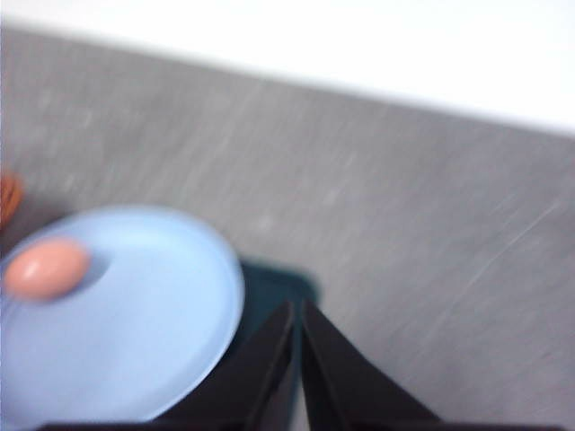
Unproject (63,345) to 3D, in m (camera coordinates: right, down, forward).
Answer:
(-0.174, 0.098, 0.307)

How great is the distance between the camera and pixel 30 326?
0.313 meters

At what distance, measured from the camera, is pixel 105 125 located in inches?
21.19

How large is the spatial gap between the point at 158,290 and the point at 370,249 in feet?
0.696

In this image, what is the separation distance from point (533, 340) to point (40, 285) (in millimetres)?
413

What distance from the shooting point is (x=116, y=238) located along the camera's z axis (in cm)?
37.8

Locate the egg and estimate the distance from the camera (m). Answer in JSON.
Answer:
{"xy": [45, 268], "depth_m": 0.310}

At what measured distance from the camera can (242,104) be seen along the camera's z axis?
61.7cm

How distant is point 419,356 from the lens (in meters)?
0.341

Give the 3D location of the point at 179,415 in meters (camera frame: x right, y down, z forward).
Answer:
(-0.019, 0.033, 0.067)

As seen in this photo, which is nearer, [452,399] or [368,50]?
[452,399]

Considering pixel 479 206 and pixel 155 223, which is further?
pixel 479 206

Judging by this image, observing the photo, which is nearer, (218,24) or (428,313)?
(428,313)

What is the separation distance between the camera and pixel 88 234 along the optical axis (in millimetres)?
369

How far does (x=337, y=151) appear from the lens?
556 millimetres

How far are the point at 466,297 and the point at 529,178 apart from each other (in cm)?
26.3

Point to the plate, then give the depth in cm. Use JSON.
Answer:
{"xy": [172, 341], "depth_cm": 31.8}

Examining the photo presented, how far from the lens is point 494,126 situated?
653mm

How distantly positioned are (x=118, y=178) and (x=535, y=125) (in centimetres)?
63.7
